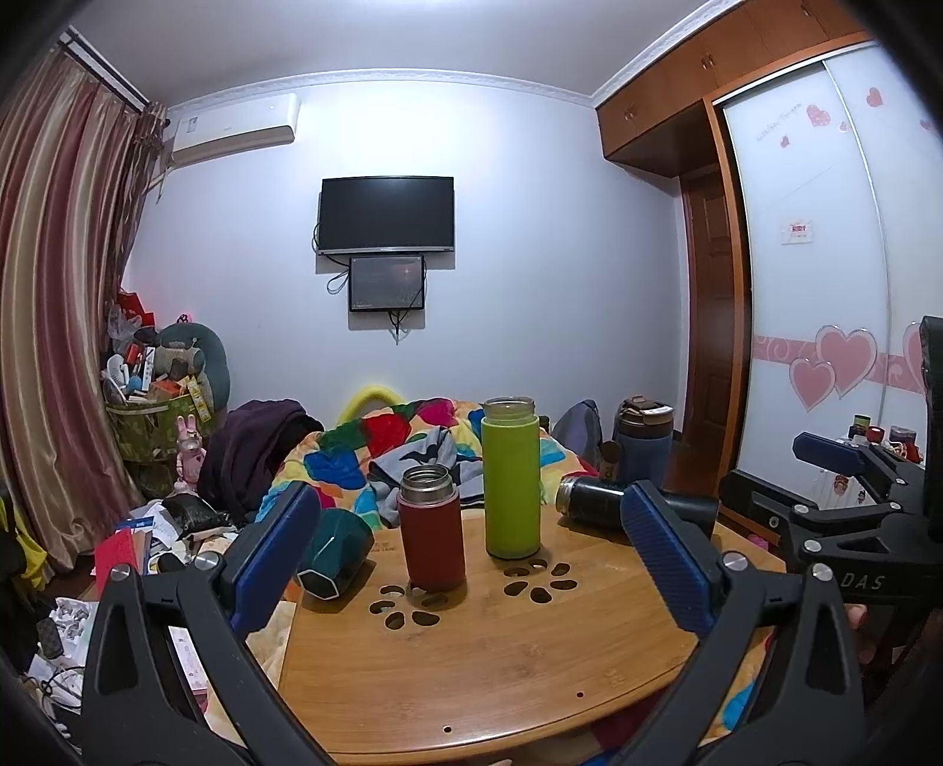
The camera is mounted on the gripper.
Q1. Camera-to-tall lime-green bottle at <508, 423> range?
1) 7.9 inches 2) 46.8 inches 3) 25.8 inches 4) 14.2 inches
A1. 4

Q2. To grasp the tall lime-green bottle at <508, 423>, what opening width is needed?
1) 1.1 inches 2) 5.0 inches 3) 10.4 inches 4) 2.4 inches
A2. 4

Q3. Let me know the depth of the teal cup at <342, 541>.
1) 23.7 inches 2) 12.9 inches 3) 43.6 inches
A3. 2

